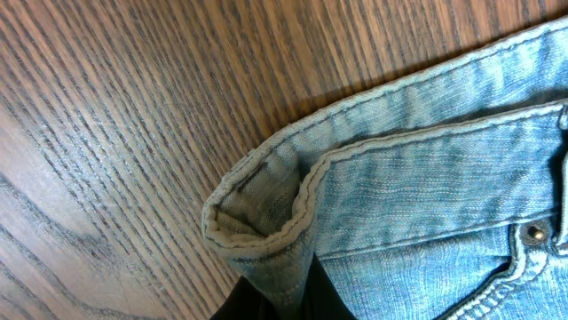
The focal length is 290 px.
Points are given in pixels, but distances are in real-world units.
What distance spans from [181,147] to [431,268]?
0.10 meters

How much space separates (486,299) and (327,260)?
0.08 m

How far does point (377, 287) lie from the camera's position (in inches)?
4.40

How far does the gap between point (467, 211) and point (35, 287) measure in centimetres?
15.3

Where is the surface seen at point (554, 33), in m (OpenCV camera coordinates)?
(0.082, -0.039, 0.088)

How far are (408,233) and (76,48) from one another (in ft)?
0.40

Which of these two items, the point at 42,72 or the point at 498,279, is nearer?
the point at 42,72

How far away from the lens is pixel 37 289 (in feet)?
0.31

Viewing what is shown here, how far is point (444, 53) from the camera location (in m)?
0.09

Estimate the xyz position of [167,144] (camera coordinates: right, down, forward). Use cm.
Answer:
(-3.6, -0.5, 8.8)

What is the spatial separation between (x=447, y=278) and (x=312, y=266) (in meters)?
0.07

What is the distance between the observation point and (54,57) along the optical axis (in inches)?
3.06

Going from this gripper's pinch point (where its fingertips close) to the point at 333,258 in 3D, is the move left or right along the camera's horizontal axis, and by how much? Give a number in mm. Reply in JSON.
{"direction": "right", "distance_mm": 18}

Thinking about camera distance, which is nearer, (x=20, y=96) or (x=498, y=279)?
(x=20, y=96)

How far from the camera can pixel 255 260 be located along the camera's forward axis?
6.5cm

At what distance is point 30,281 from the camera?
94 mm

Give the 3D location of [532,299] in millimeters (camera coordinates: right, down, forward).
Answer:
(105, 58, 121)

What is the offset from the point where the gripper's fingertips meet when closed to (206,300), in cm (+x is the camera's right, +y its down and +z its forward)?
(-2.8, 1.7, 0.9)

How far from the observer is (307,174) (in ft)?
0.30

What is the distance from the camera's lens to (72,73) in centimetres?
7.9

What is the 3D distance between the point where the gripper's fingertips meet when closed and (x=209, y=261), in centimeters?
2.6

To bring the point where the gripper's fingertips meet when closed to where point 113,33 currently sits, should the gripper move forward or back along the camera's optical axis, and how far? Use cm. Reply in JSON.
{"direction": "back", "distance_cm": 1.8}

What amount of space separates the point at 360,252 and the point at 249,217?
4.4 centimetres

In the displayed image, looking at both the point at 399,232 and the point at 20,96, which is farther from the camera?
the point at 399,232

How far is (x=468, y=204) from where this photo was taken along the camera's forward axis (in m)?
0.11
